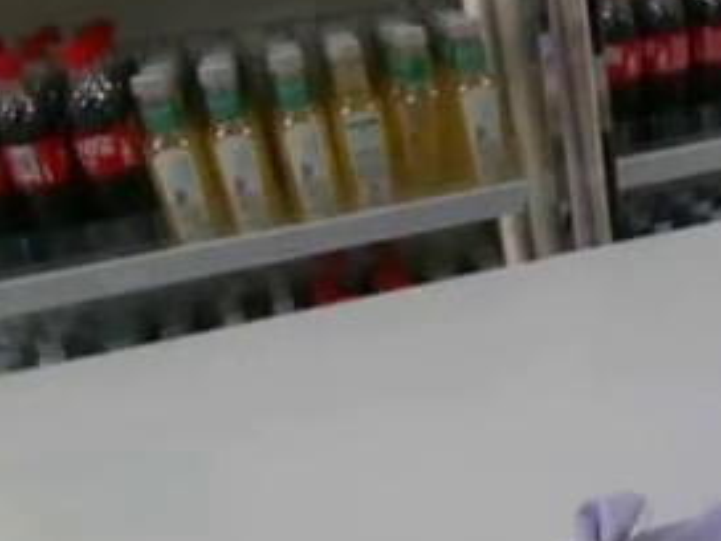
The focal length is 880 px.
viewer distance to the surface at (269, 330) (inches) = 21.7
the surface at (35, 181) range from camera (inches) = 41.5
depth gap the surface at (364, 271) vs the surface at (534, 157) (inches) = 7.3
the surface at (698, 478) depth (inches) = 12.3
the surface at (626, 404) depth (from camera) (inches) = 14.8
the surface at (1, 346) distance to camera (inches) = 50.3
